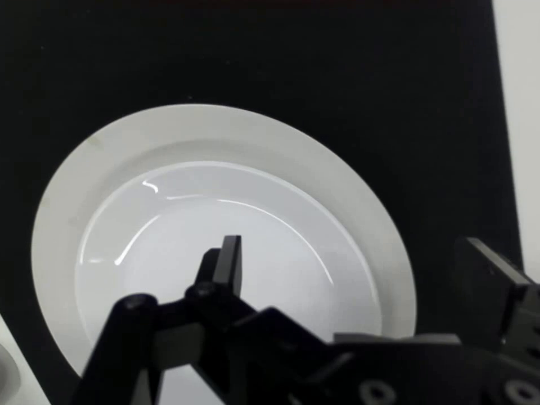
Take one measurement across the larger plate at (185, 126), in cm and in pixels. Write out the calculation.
Actual span: about 21.5 cm
Edge pixels: (31, 250), (386, 210)
Span in pixels = sqrt((386 - 31)^2 + (250 - 210)^2) = 357 px
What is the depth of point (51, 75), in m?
0.235
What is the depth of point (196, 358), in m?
0.114
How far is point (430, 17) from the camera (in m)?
0.200
